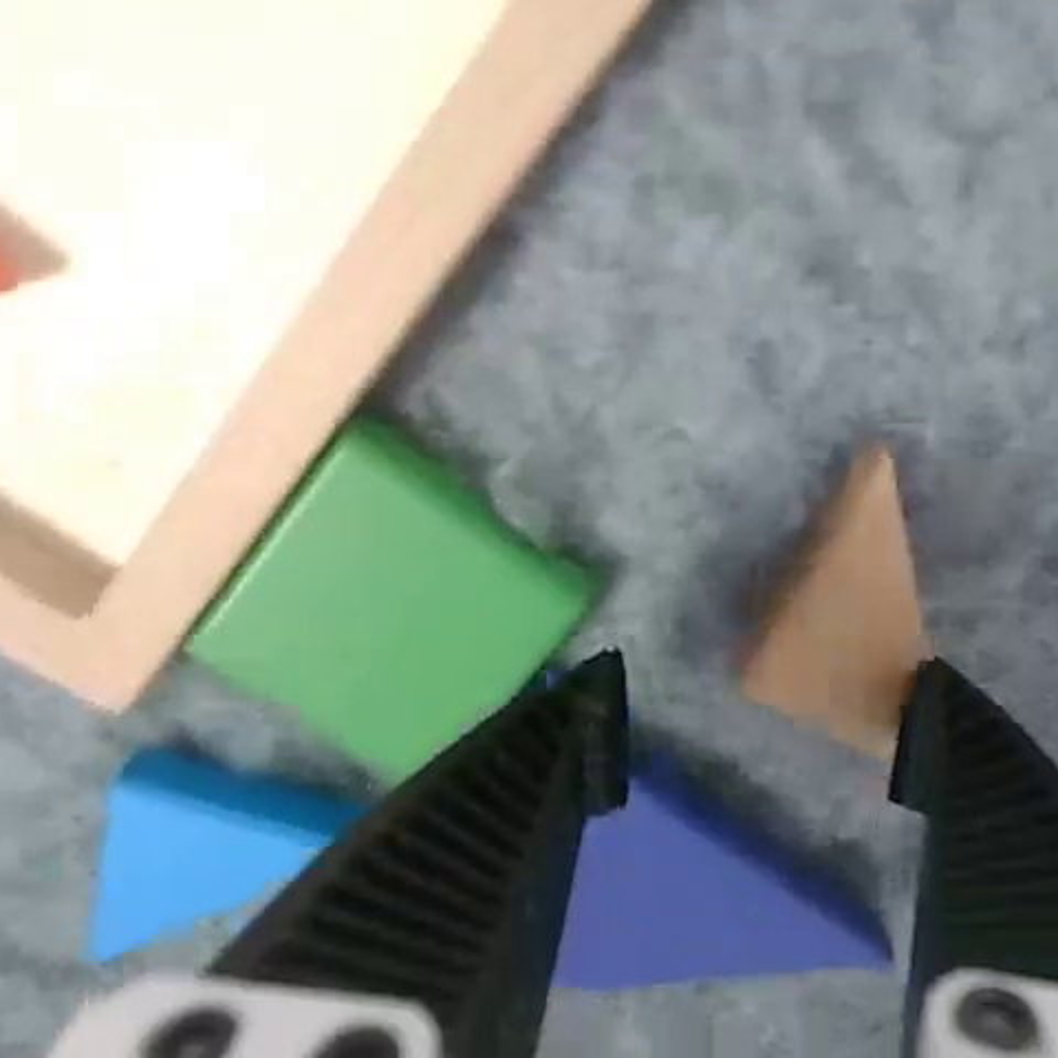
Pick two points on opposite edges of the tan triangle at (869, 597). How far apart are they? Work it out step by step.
Physical size: about 1.7 cm
Opposite edges: (792, 560), (921, 622)
Apparent size = sqrt((921 - 792)^2 + (622 - 560)^2) = 143 px
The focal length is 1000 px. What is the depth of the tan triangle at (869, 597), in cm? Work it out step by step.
Distance from the camera = focal length * physical size / apparent size = 1000 * 1.7 / 143 = 11.9 cm
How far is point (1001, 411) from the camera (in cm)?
11.8
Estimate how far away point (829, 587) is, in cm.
11.8
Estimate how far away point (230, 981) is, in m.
0.07
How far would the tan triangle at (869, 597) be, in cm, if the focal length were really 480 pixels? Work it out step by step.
Distance from the camera = focal length * physical size / apparent size = 480 * 1.7 / 143 = 5.7 cm
